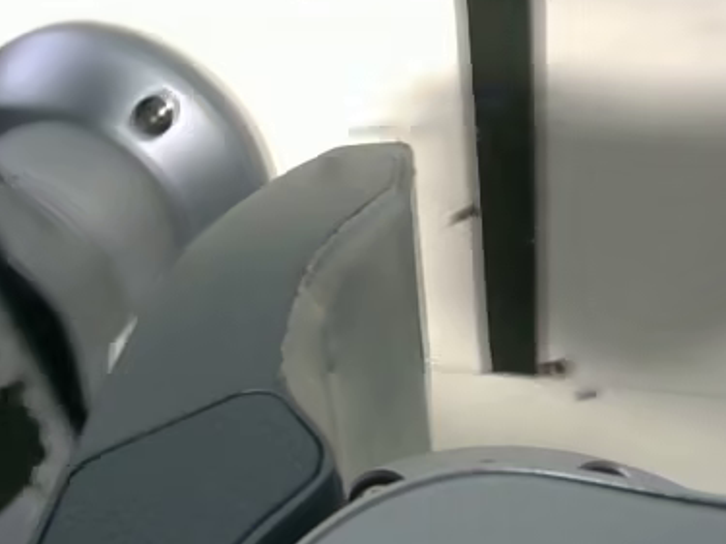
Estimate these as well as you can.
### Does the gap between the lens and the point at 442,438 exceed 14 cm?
Yes

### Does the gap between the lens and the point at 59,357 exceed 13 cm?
Yes

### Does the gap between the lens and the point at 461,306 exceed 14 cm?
Yes

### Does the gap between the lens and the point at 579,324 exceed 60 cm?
No

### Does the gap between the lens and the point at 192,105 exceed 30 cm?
No

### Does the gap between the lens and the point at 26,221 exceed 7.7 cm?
Yes

